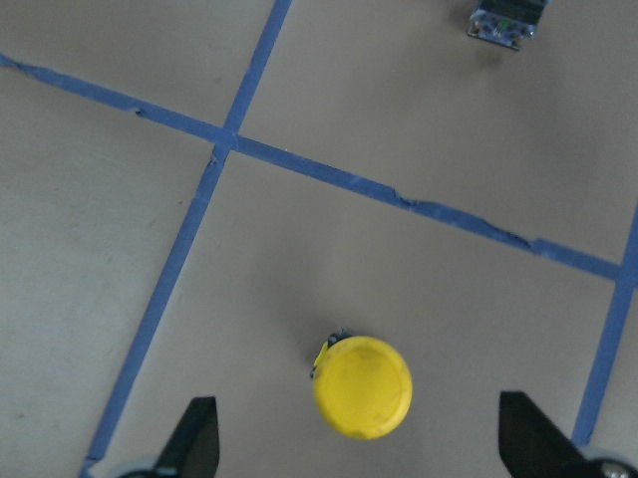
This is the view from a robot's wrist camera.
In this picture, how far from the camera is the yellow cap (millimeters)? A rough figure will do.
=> 210
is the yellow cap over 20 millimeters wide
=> yep
